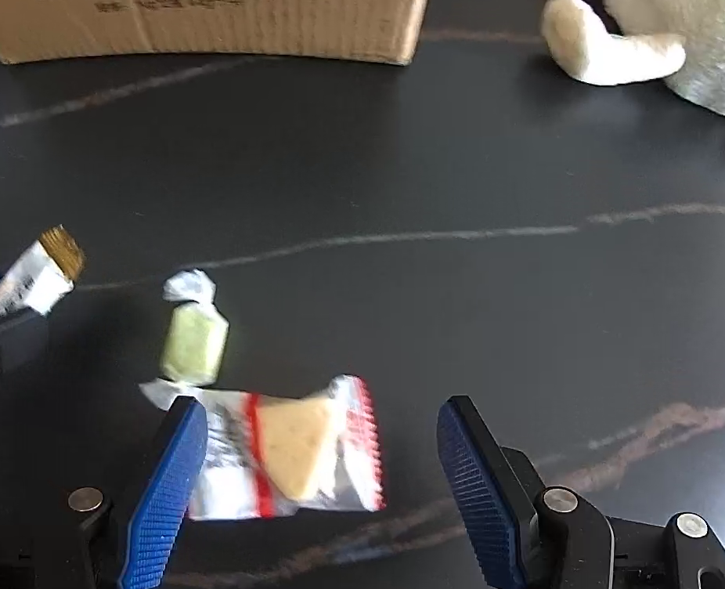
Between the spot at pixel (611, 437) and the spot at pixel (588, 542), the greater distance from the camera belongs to the spot at pixel (611, 437).
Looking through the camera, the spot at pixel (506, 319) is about 177 mm away.
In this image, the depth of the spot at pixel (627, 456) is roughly 162 mm.
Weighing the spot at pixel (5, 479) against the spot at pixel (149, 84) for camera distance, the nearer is the spot at pixel (5, 479).
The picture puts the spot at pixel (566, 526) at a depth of 73 mm.
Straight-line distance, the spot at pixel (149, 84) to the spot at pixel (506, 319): 195 mm.
